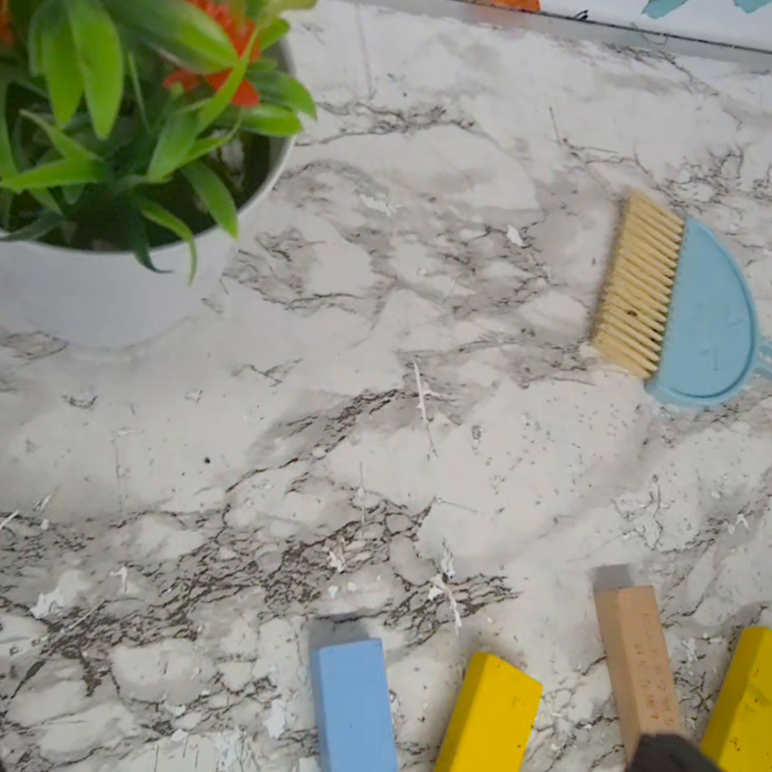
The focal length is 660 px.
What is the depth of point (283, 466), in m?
0.301
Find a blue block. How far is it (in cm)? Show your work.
Location: (349, 666)
Edge pixels: (318, 736), (392, 727)
Span in the image = sqrt((392 - 318)^2 + (736 - 727)^2) = 75 px
Physical span: about 3.0 cm
Depth = focal length * physical span / span in the image = 660 * 3.0 / 75 = 26.4 cm
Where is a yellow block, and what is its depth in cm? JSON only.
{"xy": [488, 736], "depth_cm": 27.6}
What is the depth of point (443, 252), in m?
0.359
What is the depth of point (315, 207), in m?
0.345
